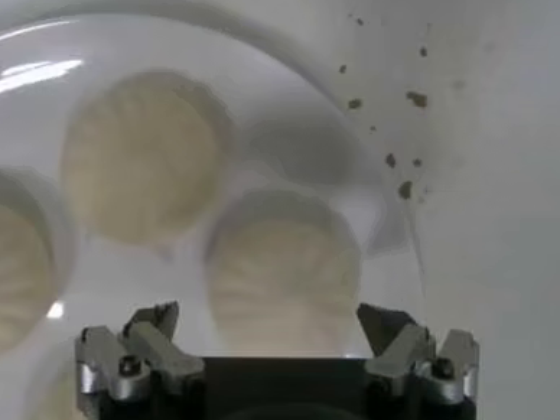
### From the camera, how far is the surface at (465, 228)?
304 mm

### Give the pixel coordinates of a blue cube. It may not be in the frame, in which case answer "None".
None

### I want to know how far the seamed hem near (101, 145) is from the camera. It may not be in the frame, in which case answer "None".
None

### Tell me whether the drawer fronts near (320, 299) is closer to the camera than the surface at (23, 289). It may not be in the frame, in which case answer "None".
None

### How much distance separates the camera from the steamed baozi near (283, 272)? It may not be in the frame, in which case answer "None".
271 mm

